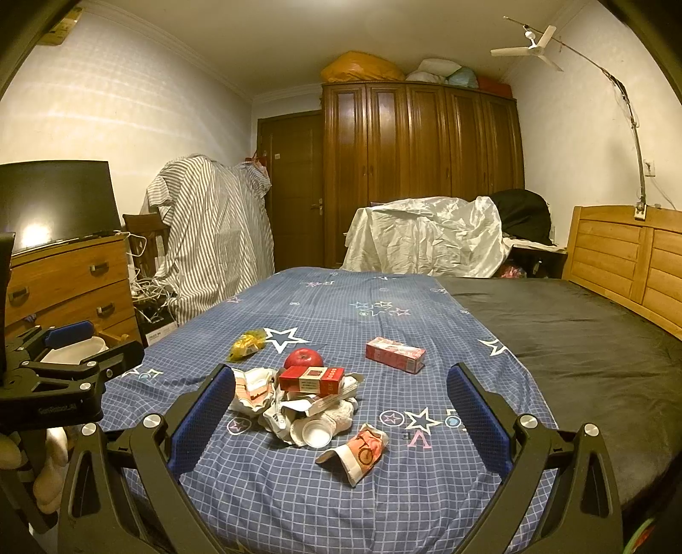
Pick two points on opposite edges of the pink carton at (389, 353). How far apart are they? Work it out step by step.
Real span ≈ 13.0 cm
Opposite edges: (365, 346), (423, 363)
Span in the image = √((423 − 365)² + (363 − 346)²) = 60 px
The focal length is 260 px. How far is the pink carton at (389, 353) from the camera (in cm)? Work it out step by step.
Distance = focal length × real span / span in the image = 260 × 13.0 / 60 = 56.3 cm
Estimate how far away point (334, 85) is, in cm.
184.4
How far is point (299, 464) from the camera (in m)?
0.265
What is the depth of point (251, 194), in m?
2.161
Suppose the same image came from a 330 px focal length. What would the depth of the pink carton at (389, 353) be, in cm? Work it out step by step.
Distance = focal length × real span / span in the image = 330 × 13.0 / 60 = 71.5 cm
